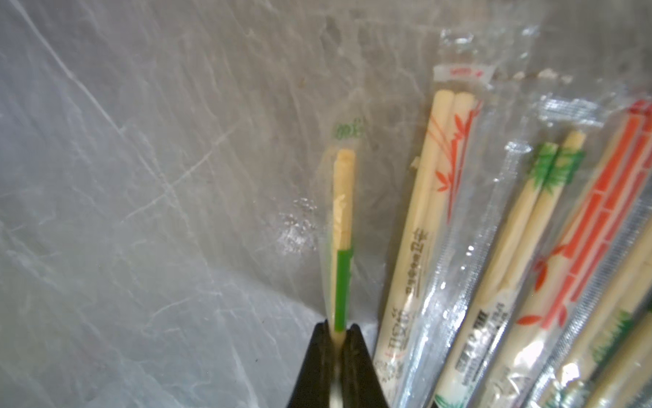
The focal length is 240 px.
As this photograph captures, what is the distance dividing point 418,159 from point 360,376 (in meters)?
0.064

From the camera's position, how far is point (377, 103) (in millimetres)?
78

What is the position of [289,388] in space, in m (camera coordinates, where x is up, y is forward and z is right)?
(-0.084, 0.121, -0.018)

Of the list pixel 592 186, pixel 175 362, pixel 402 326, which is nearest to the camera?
pixel 592 186

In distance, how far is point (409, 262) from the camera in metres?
0.087

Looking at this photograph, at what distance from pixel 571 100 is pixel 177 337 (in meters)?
0.181

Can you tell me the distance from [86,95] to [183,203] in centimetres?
5.2

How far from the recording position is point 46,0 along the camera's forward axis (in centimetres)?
8.8

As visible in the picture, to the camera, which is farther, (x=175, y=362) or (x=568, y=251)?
(x=175, y=362)

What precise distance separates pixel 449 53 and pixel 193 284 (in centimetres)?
13.0

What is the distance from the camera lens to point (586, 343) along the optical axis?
8.6 centimetres

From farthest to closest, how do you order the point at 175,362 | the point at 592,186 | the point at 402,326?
the point at 175,362
the point at 402,326
the point at 592,186

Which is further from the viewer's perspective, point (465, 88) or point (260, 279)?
point (260, 279)

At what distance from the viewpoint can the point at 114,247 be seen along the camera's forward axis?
11.6cm

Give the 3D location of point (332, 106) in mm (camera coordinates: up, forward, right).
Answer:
(31, 81, 2)

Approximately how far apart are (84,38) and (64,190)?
6.3cm

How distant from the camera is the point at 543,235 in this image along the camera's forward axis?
81 millimetres

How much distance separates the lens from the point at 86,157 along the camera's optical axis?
105 millimetres

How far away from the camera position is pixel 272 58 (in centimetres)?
8.0

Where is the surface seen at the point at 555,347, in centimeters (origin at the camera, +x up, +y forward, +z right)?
(-5.0, 9.0, 8.6)

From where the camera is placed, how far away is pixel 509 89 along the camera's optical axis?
0.232 feet

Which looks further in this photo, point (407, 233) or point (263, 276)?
point (263, 276)

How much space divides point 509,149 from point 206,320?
14.0cm
